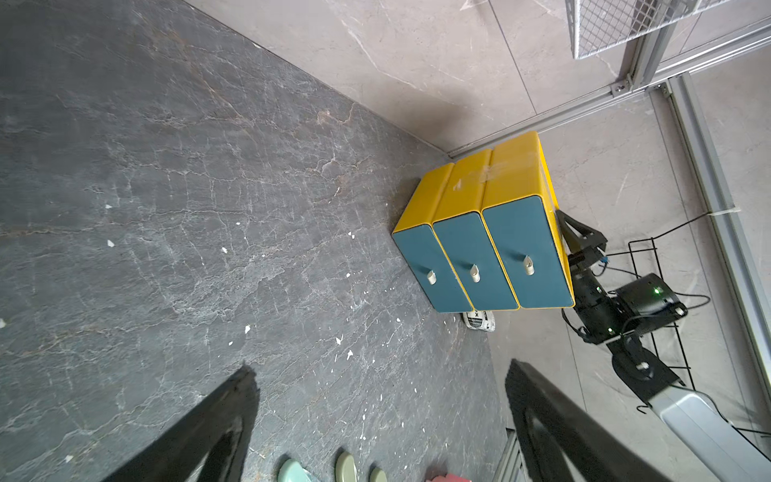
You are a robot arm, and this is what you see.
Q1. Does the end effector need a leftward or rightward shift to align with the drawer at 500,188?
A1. Right

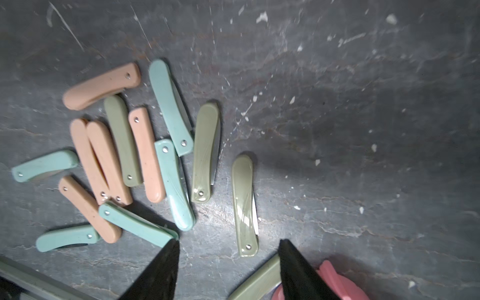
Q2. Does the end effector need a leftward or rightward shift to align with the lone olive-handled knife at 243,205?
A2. Right

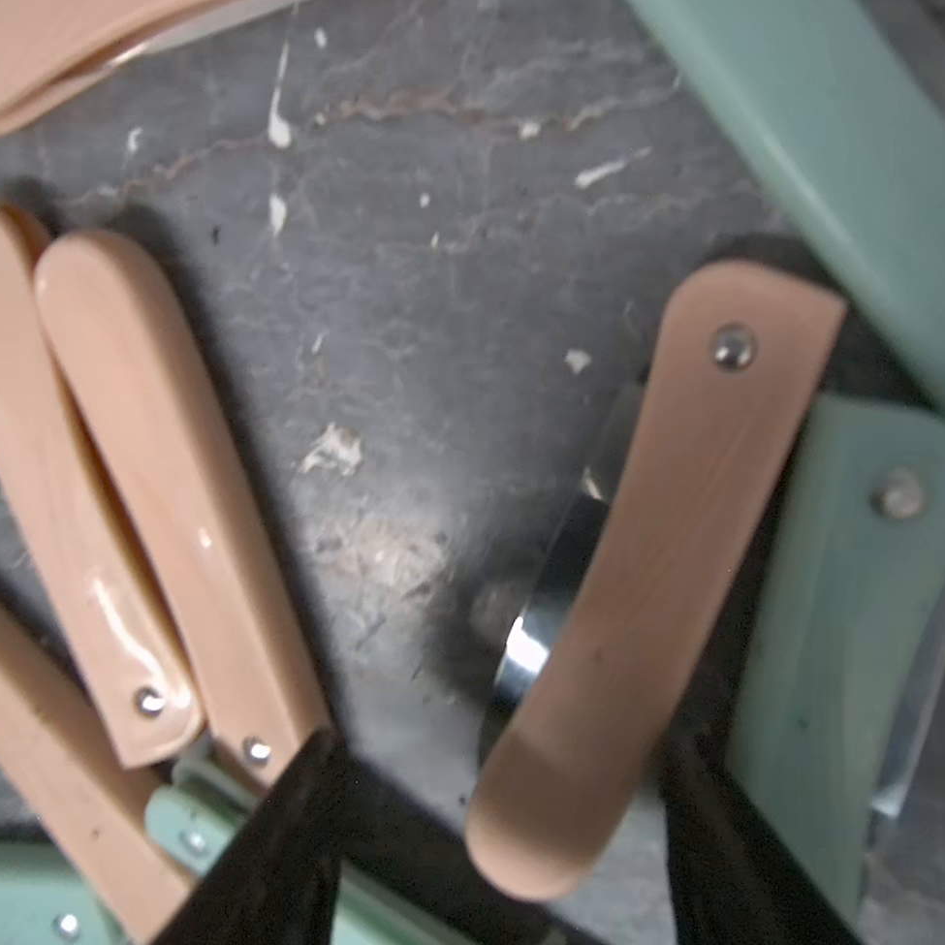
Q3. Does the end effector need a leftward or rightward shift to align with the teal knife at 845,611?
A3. Right

